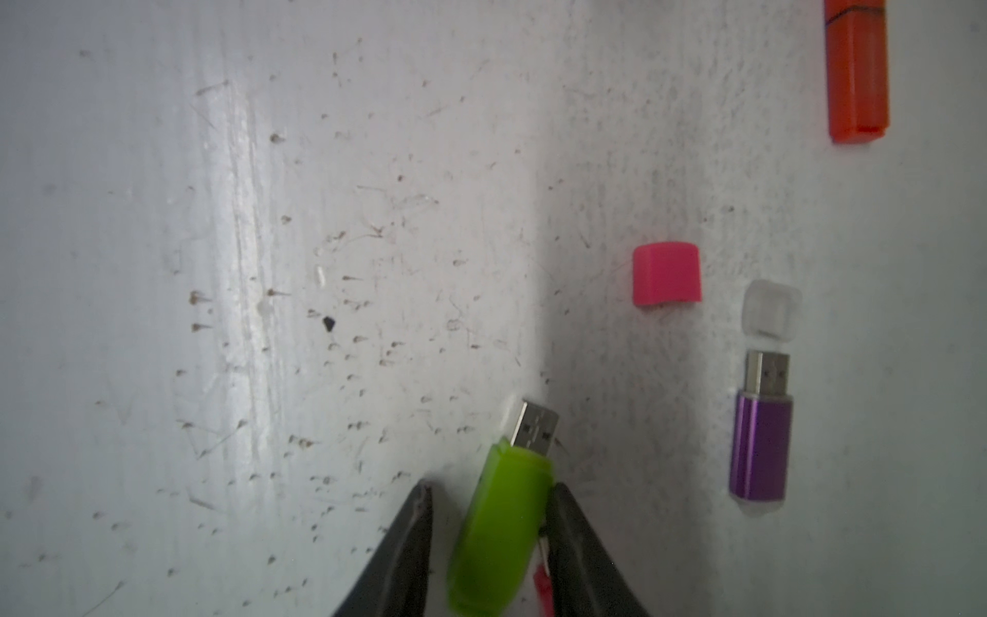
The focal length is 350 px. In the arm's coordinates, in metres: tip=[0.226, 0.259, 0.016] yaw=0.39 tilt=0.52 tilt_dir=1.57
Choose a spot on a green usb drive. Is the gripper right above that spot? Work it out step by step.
Green usb drive: at (505, 515)
Going straight down, the gripper lands at: (492, 503)
Error right in the picture ≈ 0.004 m
Error up in the picture ≈ -0.002 m
Picture right, in the arm's axes = (cos(yaw), sin(yaw)) = (cos(0.39), sin(0.39)) = (0.925, 0.380)
Picture up, in the arm's axes = (-sin(yaw), cos(yaw)) = (-0.380, 0.925)
Move = error right · picture right + error up · picture up = 0.004 · (0.925, 0.380) + (-0.002) · (-0.380, 0.925) = (0.004, 0.000) m
Target = tip + move = (0.226, 0.259) + (0.004, 0.000) = (0.230, 0.259) m
Distance to move = √(0.004² + 0.000²) = 0.004 m
Lined up (within 0.02 m)? 0.004 < 0.02, so yes
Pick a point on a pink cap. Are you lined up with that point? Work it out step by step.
Pink cap: at (666, 262)
Going straight down, the gripper lands at: (492, 503)
Error right in the picture ≈ 0.053 m
Error up in the picture ≈ 0.064 m
Picture right, in the arm's axes = (cos(yaw), sin(yaw)) = (cos(0.39), sin(0.39)) = (0.925, 0.380)
Picture up, in the arm's axes = (-sin(yaw), cos(yaw)) = (-0.380, 0.925)
Move = error right · picture right + error up · picture up = 0.053 · (0.925, 0.380) + 0.064 · (-0.380, 0.925) = (0.025, 0.079) m
Target = tip + move = (0.226, 0.259) + (0.025, 0.079) = (0.251, 0.338) m
Distance to move = √(0.025² + 0.079²) = 0.083 m
Lined up (within 0.02 m)? 0.083 ≥ 0.02, so no
